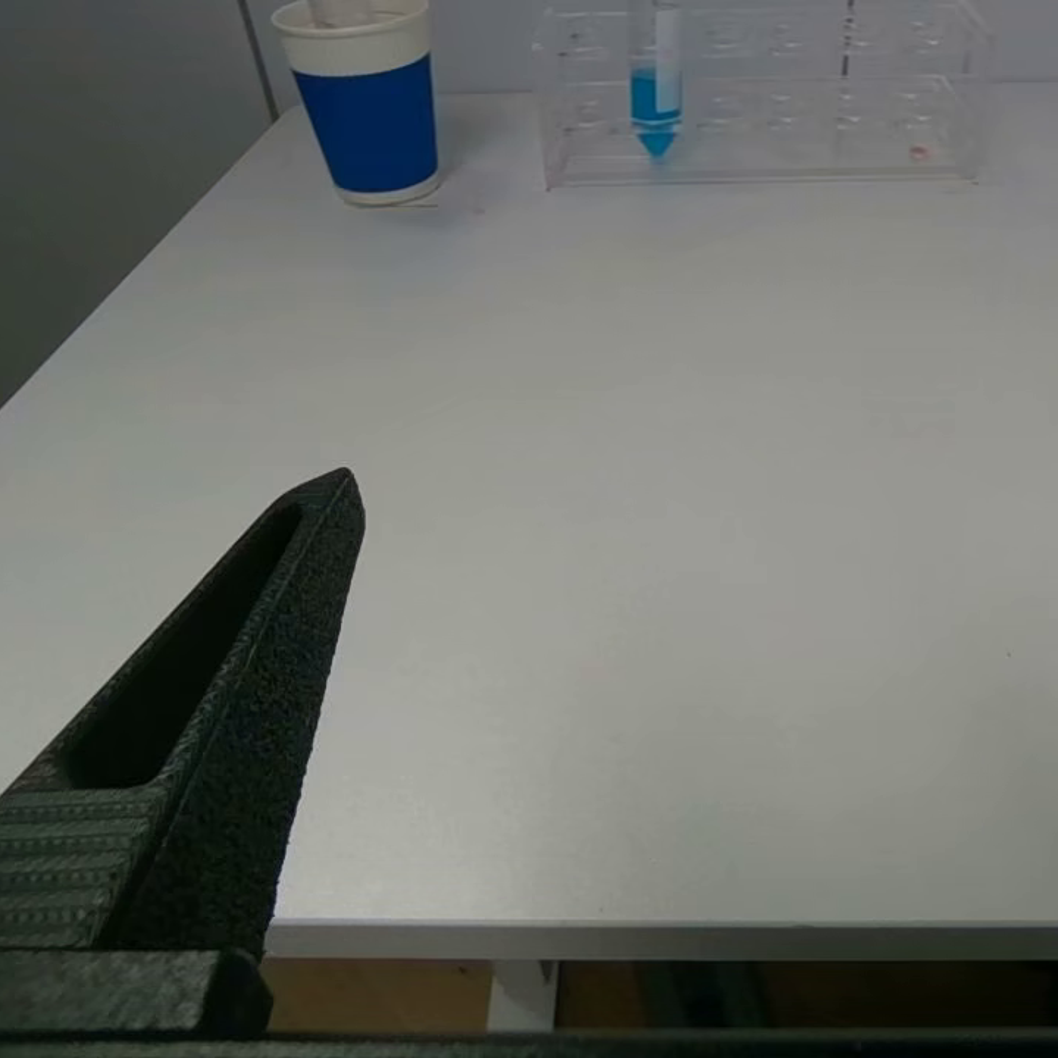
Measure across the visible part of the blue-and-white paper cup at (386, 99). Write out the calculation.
True size ≈ 6.4 cm
Endpoints: (306, 105), (432, 96)
Size in pixels = sqrt((432 - 306)^2 + (105 - 96)^2) = 126 px
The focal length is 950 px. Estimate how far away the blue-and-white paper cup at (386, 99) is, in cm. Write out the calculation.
Distance = focal length * true size / size in pixels = 950 * 6.4 / 126 = 48.3 cm
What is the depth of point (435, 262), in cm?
46.7
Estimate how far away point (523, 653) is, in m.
0.273
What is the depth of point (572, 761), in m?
0.244
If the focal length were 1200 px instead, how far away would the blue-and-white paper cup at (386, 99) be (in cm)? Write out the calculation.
Distance = focal length * true size / size in pixels = 1200 * 6.4 / 126 = 61.0 cm
